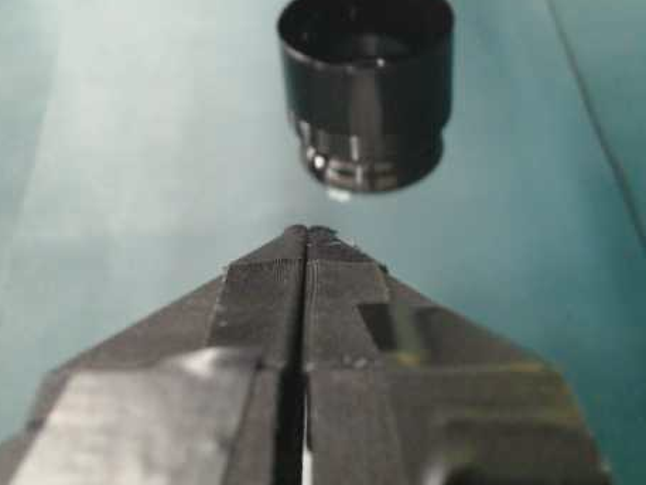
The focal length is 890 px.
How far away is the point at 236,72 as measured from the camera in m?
0.598

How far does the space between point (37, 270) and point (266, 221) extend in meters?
0.128

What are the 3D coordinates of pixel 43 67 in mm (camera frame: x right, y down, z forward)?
(-199, -125, 633)

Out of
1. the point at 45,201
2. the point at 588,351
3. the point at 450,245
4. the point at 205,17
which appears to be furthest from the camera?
the point at 205,17

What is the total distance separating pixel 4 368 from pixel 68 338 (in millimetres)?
34

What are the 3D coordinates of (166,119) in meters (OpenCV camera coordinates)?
(-0.100, -0.079, 0.571)

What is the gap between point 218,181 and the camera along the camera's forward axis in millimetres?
522

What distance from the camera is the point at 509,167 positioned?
50.0 cm

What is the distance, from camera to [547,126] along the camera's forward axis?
52.2 centimetres

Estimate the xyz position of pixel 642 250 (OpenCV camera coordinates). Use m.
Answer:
(0.162, 0.004, 0.444)

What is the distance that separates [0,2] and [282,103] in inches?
11.47

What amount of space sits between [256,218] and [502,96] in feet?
0.572

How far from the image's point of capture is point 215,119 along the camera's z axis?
56.5 centimetres

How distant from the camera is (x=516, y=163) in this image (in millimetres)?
502

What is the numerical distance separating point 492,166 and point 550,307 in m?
0.108

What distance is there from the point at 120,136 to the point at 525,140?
9.87 inches

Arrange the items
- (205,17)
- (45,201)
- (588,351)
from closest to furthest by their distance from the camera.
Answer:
(588,351), (45,201), (205,17)

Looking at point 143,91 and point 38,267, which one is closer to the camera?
point 38,267

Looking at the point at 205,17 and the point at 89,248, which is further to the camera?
the point at 205,17

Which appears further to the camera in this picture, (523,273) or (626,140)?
(626,140)

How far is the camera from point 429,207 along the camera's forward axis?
485 mm

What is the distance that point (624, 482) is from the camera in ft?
1.174

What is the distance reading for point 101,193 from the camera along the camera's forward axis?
52.7 cm
